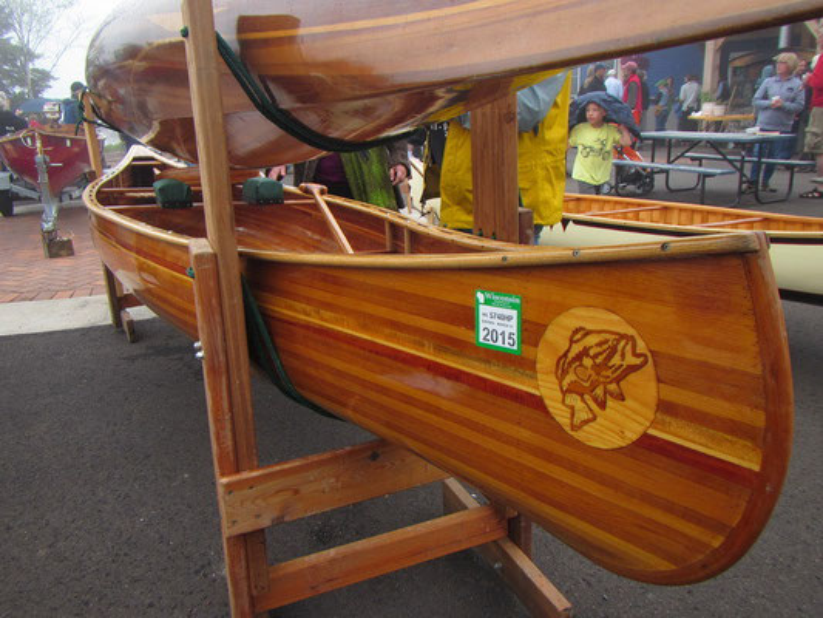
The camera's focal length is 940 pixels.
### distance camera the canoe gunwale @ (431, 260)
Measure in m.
2.79m

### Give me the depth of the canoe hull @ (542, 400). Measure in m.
2.62m

